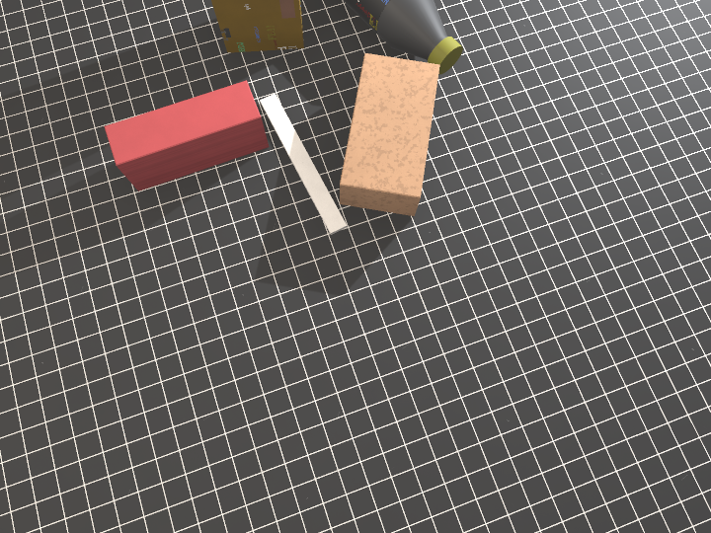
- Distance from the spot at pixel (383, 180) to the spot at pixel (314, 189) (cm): 6.8
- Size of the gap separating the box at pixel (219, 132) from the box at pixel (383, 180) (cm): 7.1
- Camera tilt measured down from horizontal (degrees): 74
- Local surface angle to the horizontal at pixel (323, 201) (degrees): 0
